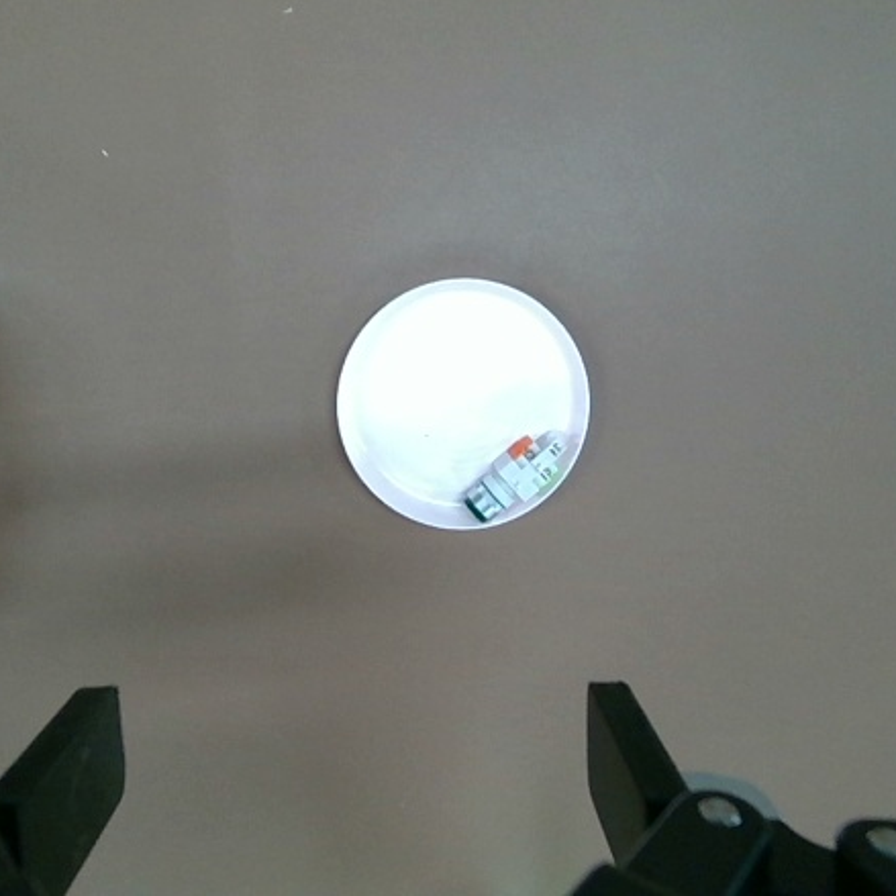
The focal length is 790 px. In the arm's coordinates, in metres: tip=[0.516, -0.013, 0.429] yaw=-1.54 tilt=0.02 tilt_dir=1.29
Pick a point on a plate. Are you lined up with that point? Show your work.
Plate: at (464, 370)
Going straight down, the gripper lands at: (397, 426)
Offset right in the picture ~ 0.049 m
Offset up in the picture ~ 0.041 m
Picture right, in the arm's axes = (cos(yaw), sin(yaw)) = (cos(-1.54), sin(-1.54)) = (0.031, -1.000)
Picture up, in the arm's axes = (-sin(yaw), cos(yaw)) = (1.000, 0.031)
Move = offset right * picture right + offset up * picture up = 0.049 * (0.031, -1.000) + 0.041 * (1.000, 0.031) = (0.043, -0.048) m
Goal = tip + move = (0.516, -0.013) + (0.043, -0.048) = (0.559, -0.061) m
Distance to move = sqrt(0.043**2 + (-0.048)**2) = 0.064 m
Lined up (within 0.02 m)? 0.064 >= 0.02, so no
